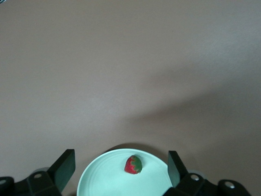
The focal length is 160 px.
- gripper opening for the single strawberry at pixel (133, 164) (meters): 0.030
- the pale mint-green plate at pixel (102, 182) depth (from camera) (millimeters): 313
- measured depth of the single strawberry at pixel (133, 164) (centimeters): 27.7
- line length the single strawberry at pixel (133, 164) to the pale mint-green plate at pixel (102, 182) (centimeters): 8.8
